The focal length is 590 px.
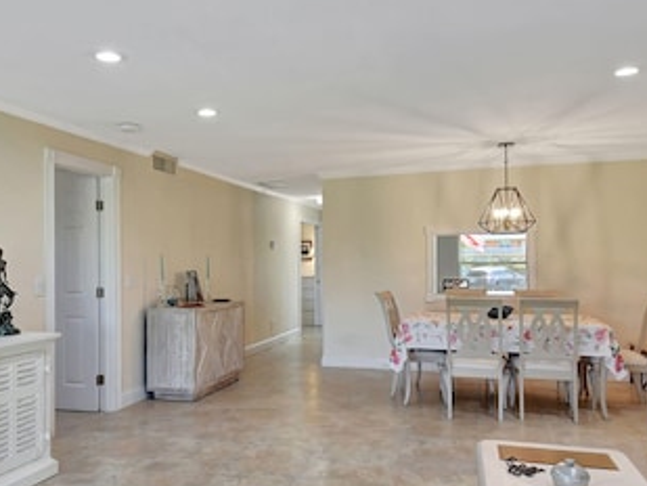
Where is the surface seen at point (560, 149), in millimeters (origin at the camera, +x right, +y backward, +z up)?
(2310, -5994, 879)

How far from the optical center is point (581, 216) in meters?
6.37

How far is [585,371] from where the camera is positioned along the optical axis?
532 centimetres

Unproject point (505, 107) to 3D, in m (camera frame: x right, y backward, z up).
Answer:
(1.28, -4.35, 0.93)

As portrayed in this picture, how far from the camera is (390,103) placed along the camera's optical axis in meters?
4.18

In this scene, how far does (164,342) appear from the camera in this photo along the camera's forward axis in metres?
5.38

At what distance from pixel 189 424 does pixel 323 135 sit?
2629 mm

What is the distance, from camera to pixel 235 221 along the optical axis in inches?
301

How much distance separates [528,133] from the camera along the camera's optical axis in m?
5.18

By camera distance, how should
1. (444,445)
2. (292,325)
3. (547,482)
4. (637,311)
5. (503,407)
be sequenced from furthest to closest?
1. (292,325)
2. (637,311)
3. (503,407)
4. (444,445)
5. (547,482)

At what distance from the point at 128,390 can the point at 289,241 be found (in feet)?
16.5

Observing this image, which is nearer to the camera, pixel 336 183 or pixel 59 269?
pixel 59 269

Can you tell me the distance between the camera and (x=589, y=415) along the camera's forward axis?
4780mm

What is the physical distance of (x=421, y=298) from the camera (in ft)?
22.2

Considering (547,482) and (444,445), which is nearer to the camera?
(547,482)

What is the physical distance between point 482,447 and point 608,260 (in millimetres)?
4361

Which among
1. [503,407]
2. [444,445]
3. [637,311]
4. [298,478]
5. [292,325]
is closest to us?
[298,478]

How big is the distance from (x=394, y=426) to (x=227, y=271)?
3.49 meters

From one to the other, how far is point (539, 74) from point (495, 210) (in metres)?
2.39

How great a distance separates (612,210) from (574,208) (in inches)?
14.4

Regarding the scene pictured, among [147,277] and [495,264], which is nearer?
[147,277]

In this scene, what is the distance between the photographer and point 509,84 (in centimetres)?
383

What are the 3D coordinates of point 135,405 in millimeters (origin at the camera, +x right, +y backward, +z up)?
(-1713, -5195, -1487)
